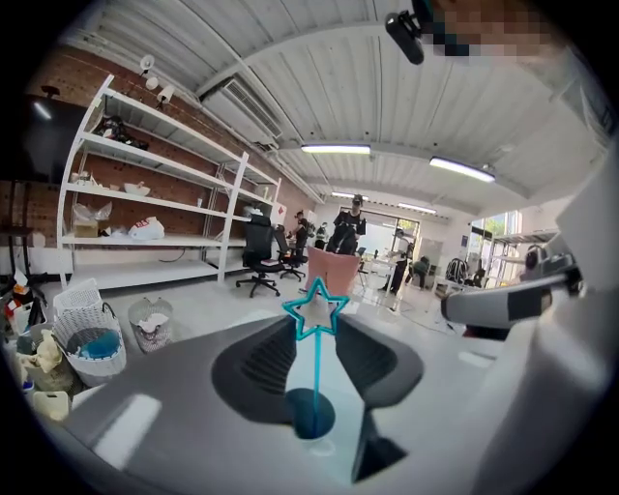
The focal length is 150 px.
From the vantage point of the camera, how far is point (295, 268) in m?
3.522

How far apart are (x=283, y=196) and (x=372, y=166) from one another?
97.13 inches

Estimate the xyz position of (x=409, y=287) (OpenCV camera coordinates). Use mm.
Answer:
(3065, 1281, 4013)

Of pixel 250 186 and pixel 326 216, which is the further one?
pixel 326 216

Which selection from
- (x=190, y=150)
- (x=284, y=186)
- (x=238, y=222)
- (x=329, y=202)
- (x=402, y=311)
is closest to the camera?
(x=190, y=150)

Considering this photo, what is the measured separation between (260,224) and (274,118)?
1.849 m

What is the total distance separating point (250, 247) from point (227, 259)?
2.764 feet

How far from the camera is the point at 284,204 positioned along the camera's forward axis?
415.5 cm

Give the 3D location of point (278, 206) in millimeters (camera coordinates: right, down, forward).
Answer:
(-711, -855, 2967)

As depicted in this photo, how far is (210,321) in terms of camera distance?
1131 mm

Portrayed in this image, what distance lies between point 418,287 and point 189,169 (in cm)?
611.6

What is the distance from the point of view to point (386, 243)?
4689 millimetres

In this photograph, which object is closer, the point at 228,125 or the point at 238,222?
the point at 228,125

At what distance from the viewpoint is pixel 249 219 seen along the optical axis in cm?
223.9

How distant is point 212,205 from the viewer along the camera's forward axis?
210.4cm

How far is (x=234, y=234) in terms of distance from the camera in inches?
104.80

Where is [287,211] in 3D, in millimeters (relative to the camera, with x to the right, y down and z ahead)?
(-740, -1096, 4363)

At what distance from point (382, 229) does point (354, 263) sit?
3.823m

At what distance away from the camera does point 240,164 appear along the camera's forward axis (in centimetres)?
181.6

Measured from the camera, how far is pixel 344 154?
2.753 metres

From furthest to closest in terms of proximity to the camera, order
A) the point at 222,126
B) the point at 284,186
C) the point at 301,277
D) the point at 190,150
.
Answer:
the point at 284,186 > the point at 301,277 > the point at 222,126 > the point at 190,150

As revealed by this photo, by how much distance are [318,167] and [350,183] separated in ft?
3.461

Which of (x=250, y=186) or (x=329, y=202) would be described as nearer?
(x=250, y=186)
